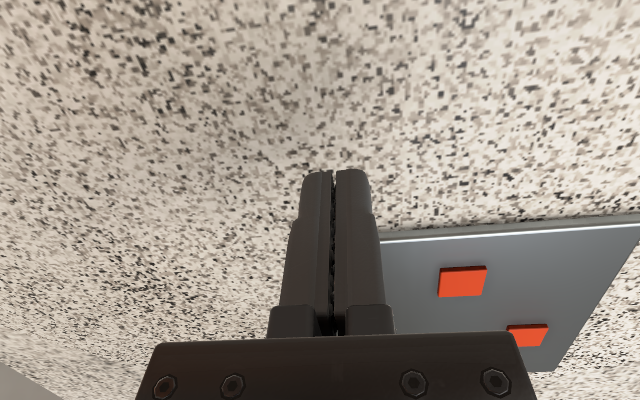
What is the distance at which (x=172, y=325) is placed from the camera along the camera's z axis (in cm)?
28.9

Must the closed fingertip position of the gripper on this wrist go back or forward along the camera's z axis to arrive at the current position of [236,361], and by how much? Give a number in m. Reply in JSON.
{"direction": "back", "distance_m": 0.062}

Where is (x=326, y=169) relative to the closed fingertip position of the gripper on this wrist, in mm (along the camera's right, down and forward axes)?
(-3, -11, 47)

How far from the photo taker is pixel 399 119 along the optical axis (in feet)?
0.517

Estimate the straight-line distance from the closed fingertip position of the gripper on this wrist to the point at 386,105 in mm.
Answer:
48

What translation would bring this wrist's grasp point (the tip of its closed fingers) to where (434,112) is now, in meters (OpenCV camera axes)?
(0.043, -0.033, 0.024)

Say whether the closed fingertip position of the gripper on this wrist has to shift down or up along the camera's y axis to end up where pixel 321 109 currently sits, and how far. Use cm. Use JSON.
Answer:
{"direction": "up", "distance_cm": 3.5}

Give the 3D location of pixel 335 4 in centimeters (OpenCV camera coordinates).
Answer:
(0.5, -6.9, 12.8)

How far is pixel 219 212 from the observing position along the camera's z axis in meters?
0.201

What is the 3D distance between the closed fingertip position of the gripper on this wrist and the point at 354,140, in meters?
0.043

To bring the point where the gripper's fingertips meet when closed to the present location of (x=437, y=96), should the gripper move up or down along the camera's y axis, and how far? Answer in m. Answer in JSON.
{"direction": "up", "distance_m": 0.038}

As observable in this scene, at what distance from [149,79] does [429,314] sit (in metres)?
0.217

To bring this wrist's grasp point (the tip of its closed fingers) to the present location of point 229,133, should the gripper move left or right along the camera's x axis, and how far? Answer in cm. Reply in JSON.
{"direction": "left", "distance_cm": 4.7}

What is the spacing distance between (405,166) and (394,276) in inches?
3.06

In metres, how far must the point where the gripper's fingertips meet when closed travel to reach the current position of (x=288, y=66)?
0.054

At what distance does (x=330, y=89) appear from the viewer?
0.150m

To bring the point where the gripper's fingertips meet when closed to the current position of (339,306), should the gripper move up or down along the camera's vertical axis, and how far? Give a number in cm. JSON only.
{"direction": "down", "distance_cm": 2.9}

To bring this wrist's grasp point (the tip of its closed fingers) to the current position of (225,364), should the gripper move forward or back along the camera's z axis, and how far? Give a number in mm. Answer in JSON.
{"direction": "back", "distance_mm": 62}

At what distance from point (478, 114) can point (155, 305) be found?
250 mm

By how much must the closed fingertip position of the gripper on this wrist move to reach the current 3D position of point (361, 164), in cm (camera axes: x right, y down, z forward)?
(1.4, -1.3, 4.4)
